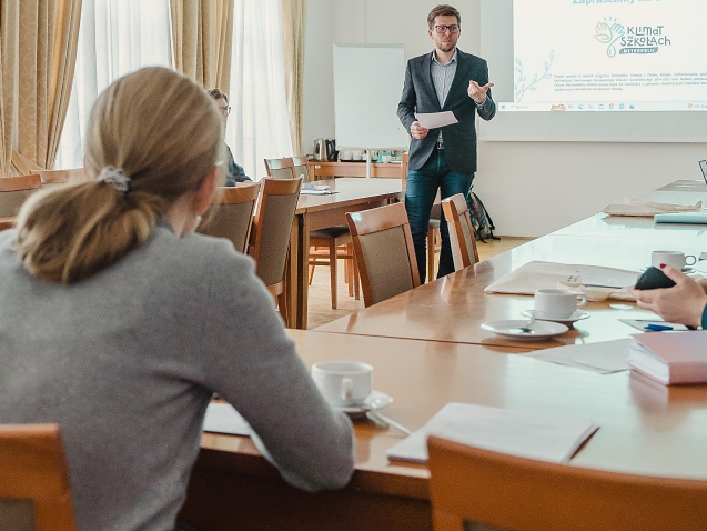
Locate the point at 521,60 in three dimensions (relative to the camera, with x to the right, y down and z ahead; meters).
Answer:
(1.39, -1.73, 10.11)

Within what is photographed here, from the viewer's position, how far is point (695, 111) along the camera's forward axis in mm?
9779

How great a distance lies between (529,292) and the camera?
8.50 feet

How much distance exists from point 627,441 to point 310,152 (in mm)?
8563

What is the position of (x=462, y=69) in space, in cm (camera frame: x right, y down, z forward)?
(59, -109, 658)

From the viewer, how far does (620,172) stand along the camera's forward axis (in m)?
10.1

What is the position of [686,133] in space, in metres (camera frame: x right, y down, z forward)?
(2.62, -1.06, 9.82)

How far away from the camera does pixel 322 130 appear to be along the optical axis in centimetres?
1023

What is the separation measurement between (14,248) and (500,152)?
30.5 feet

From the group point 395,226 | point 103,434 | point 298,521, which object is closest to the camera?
point 103,434

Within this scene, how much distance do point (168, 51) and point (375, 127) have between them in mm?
2479

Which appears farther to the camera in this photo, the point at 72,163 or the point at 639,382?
the point at 72,163

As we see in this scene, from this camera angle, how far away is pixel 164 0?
7.63m

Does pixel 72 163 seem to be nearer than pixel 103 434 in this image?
No

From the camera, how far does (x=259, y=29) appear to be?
892 centimetres

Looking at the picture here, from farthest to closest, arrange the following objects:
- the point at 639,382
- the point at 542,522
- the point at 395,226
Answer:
the point at 395,226, the point at 639,382, the point at 542,522

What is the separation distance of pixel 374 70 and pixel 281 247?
17.7 feet

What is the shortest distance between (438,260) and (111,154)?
551 cm

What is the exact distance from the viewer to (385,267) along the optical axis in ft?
9.85

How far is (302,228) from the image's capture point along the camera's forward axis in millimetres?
5128

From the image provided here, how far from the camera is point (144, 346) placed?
3.72ft

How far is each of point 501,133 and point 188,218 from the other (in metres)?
9.05
